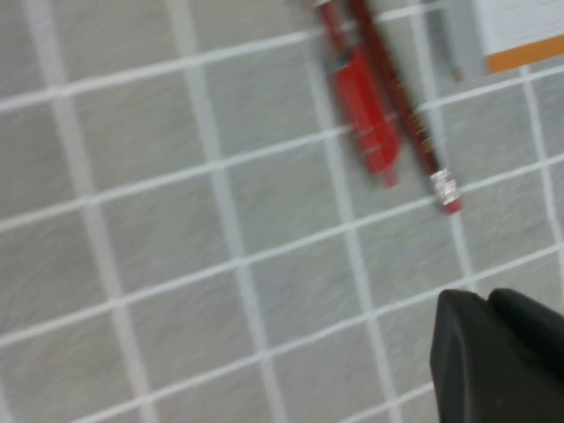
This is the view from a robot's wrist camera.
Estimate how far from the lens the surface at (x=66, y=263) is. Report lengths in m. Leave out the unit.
0.194
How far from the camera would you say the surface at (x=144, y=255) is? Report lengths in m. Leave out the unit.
0.200
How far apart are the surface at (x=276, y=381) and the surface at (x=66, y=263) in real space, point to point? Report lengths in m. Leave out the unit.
0.093
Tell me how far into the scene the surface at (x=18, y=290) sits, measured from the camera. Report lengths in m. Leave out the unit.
0.191
